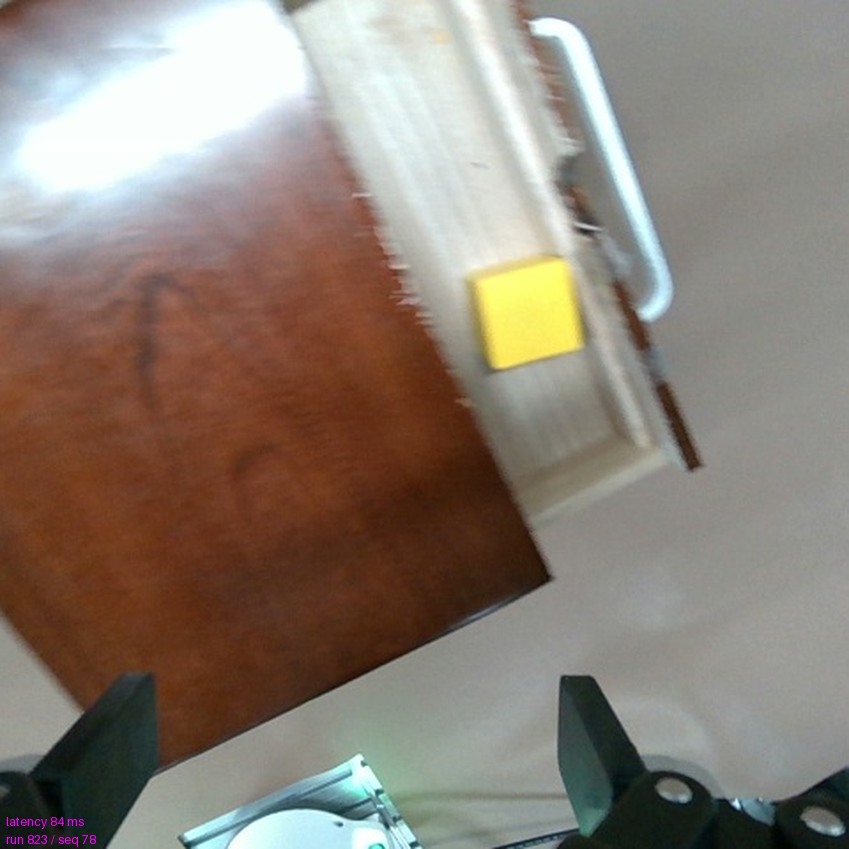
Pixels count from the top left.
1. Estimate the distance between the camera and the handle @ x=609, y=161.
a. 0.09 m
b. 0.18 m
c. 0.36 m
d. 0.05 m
c
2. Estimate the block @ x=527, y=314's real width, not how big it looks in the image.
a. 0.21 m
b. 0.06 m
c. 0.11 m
b
